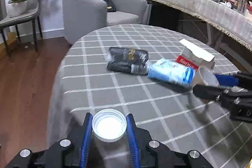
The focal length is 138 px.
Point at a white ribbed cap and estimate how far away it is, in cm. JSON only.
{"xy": [109, 127], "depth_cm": 11.9}
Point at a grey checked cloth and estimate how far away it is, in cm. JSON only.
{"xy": [132, 95], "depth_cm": 18.9}
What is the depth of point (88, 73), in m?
0.220
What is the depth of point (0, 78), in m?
0.964
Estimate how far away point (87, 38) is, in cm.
32.5
